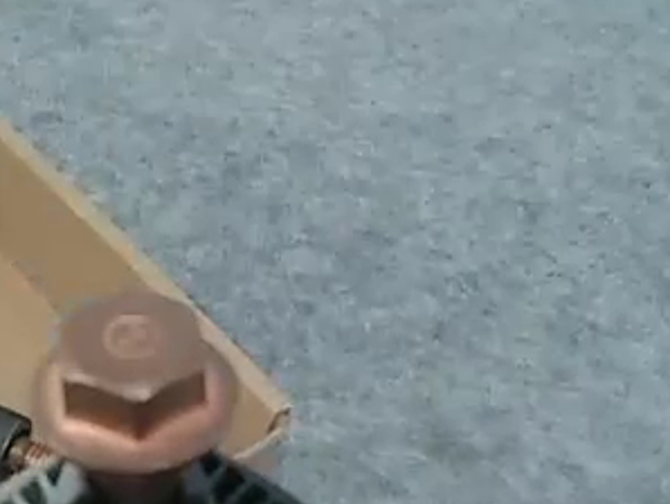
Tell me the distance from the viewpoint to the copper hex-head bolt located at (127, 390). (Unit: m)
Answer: 0.106 m.
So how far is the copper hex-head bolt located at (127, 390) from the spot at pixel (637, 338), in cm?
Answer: 33.8 cm.
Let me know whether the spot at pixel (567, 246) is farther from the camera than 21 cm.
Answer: Yes.
